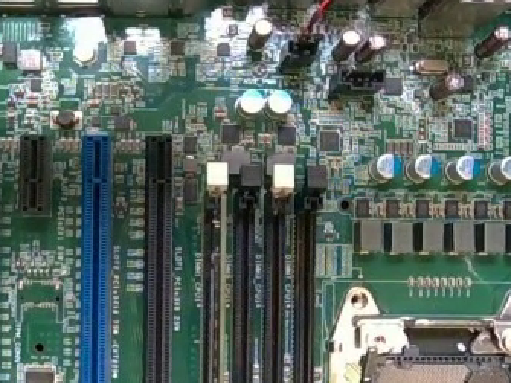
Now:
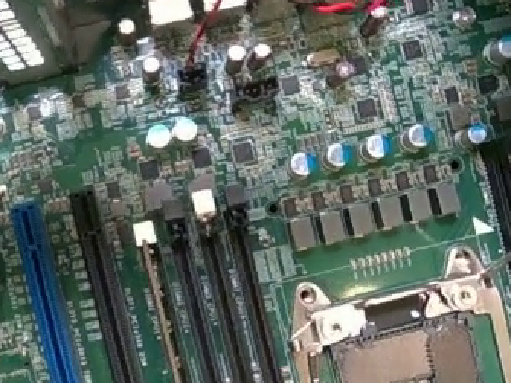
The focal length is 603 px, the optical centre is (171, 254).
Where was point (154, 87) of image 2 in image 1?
[257, 53]
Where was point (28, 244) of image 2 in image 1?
[93, 177]
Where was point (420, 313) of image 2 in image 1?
[466, 347]
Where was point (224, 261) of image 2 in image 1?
[284, 245]
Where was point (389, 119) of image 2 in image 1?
[482, 145]
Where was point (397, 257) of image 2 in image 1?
[457, 284]
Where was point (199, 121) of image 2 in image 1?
[293, 98]
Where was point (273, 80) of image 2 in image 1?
[380, 74]
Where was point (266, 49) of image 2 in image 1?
[381, 42]
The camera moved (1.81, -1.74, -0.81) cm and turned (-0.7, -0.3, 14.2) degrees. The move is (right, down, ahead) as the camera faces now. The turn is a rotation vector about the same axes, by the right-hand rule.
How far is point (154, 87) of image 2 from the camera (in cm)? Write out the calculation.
In image 1: (257, 53)
Lens distortion: small
Without the rotation = (257, 53) rotated by (0.7, 0.3, -14.2) degrees = (207, 29)
Shift in y = 29 - 87 = -58 px
Pixels from centre = 29 - 254 = -225 px
Depth = (focal length * move down - pixels from centre * move ahead) / shift = (603 * (-1.74) - (-225) * (-0.81)) / (-58) = (-1049.22 - 182.25) / (-58) = -1231.47 / (-58) = 21.2 cm
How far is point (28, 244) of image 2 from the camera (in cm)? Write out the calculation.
In image 1: (93, 177)
Lens distortion: small
Without the rotation = (93, 177) rotated by (0.7, 0.3, -14.2) degrees = (79, 191)
Shift in y = 191 - 244 = -53 px
Pixels from centre = 191 - 254 = -63 px
Depth = (focal length * move down - pixels from centre * move ahead) / shift = (603 * (-1.74) - (-63) * (-0.81)) / (-53) = (-1049.22 - 51.03) / (-53) = -1100.25 / (-53) = 20.8 cm
